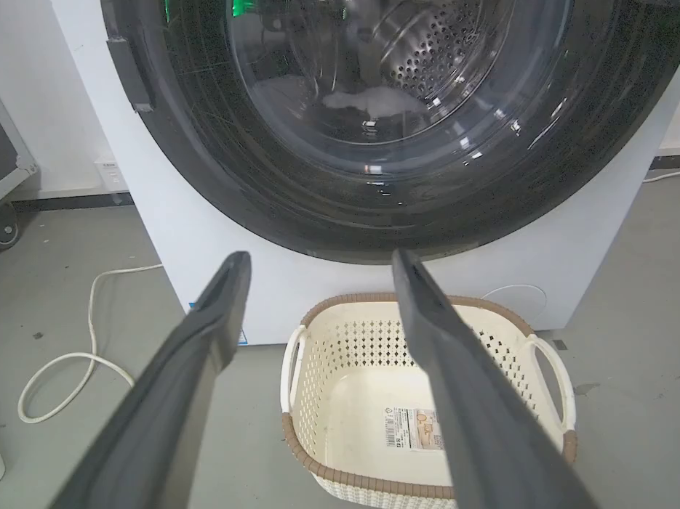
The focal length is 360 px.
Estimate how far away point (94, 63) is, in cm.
32.9
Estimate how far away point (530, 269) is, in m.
0.494
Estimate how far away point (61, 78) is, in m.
0.869
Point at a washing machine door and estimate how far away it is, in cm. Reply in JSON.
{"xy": [387, 203], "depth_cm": 39.7}
